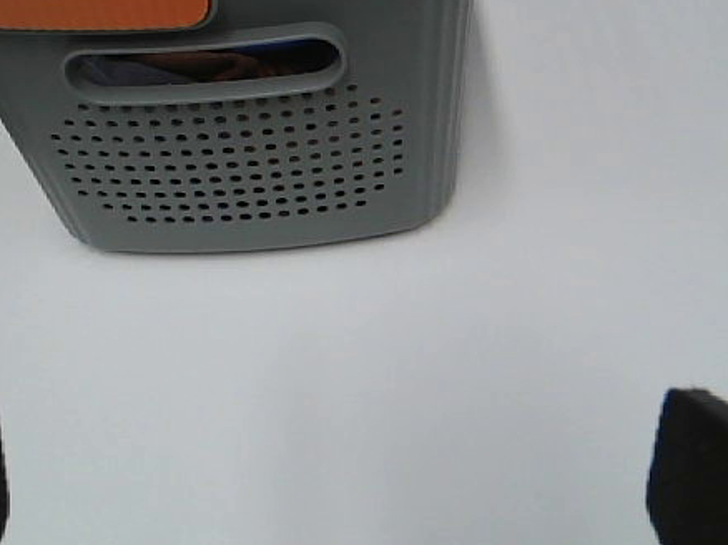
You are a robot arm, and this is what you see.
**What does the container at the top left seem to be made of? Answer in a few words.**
Grey plastic

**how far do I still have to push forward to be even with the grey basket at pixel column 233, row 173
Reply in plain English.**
The forward offset of the grey basket at pixel column 233, row 173 from the gripper's fingertips along the tool axis is 29.3 cm.

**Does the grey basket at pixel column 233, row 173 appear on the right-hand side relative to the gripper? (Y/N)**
N

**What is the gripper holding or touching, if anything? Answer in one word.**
Nothing

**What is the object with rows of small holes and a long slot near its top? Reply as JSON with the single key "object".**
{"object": "basket"}

